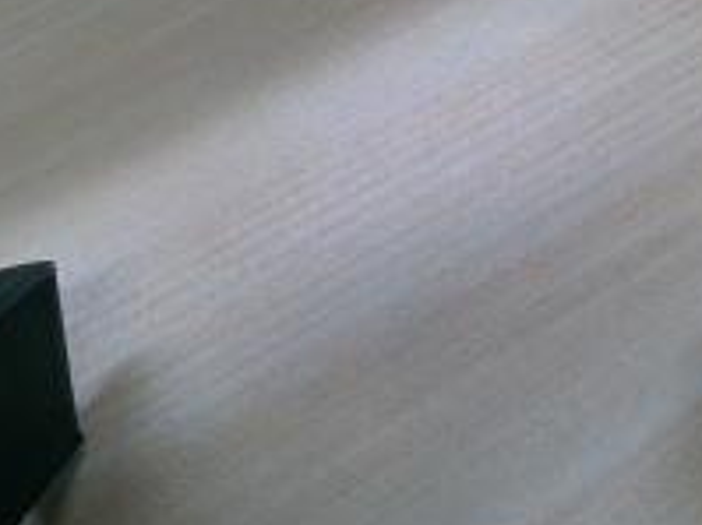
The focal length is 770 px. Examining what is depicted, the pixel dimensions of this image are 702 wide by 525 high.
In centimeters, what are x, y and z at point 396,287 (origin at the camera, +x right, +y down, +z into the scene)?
(0.7, 0.4, 11.0)

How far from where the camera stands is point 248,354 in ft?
0.350

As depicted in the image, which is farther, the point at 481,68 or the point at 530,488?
the point at 481,68

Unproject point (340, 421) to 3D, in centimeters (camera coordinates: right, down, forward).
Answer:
(-0.1, 2.1, 10.3)

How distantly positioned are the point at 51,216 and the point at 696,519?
100mm

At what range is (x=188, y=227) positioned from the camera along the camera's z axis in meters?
0.115

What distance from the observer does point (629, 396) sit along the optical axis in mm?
103

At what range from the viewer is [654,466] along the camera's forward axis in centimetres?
9.9

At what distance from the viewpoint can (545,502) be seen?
0.321 ft

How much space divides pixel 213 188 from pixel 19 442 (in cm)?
5.1

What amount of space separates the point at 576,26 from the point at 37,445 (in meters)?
0.105

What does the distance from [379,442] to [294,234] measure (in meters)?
0.033

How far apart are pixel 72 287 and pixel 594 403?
75mm

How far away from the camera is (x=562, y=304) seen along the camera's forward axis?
10.9 cm

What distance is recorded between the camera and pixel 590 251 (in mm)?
112

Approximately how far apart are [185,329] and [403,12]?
66mm

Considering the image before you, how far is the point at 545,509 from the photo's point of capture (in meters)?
0.097

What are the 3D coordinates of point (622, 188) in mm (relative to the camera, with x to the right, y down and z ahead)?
(42, -11, 116)

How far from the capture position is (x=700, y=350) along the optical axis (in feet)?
0.346

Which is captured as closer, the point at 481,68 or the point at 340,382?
the point at 340,382

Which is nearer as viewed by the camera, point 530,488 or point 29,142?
point 530,488
